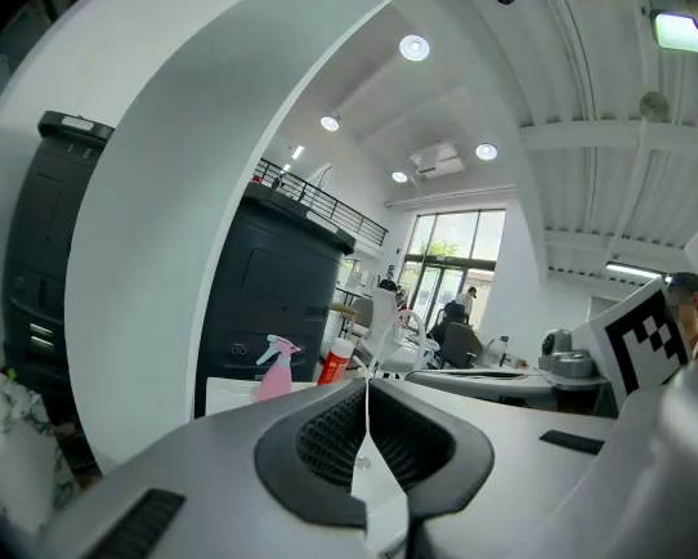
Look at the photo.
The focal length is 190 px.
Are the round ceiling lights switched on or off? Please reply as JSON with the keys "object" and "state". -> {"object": "round ceiling lights", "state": "on"}
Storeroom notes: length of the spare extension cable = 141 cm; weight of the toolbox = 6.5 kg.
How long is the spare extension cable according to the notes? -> 141 cm
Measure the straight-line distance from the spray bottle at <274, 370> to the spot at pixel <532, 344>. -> 16.0 feet.
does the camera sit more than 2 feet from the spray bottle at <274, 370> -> No.
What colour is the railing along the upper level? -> The railing along the upper level is black.
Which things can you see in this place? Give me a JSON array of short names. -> ["spray bottle", "red and white container", "large dark bins or cabinets", "chairs", "ceiling lights", "tall windows", "upper-level railing", "black and white marker board", "people", "desk", "gripper"]
